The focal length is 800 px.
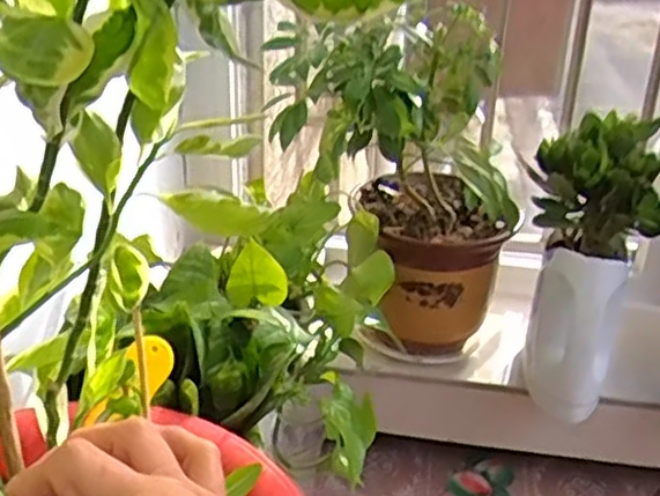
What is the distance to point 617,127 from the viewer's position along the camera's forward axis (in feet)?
2.680

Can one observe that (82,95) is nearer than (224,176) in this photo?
Yes

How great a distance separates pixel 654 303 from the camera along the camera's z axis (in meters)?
1.044

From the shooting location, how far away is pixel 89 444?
32.3 centimetres

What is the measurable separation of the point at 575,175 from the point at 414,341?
0.259 meters

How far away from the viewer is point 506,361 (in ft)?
3.520

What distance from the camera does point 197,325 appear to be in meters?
0.559

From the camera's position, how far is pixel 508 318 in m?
1.049

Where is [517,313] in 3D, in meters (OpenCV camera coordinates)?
(0.249, 0.087, 1.059)

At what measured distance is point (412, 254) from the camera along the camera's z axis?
2.723 feet

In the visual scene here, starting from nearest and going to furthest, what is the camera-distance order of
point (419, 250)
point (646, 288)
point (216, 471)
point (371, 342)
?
point (216, 471) < point (419, 250) < point (371, 342) < point (646, 288)

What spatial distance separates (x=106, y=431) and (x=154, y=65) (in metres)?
0.151

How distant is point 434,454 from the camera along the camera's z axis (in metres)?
0.956

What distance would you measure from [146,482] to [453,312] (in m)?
0.604

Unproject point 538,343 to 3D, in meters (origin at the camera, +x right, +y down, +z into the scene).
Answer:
(0.222, 0.102, 0.850)

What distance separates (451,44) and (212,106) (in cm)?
36.1

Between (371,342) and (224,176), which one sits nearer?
(371,342)

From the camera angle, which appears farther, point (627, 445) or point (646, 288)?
point (646, 288)

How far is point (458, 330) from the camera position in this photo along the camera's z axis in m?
0.897

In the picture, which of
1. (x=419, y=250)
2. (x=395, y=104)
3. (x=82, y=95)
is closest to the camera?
(x=82, y=95)

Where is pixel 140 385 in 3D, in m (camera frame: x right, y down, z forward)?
(-0.103, 0.075, 0.436)

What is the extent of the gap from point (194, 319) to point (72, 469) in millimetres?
260

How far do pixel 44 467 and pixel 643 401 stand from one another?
0.732 meters
